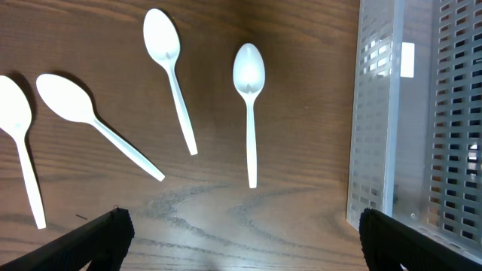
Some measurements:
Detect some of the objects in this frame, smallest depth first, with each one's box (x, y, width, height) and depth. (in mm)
1. white plastic spoon: [0, 76, 46, 153], 263 mm
2. white plastic spoon: [36, 74, 128, 107], 269 mm
3. white plastic spoon: [143, 9, 54, 146], 278 mm
4. white plastic spoon: [233, 44, 32, 144], 288 mm
5. gray plastic basket: [347, 0, 135, 263], 319 mm

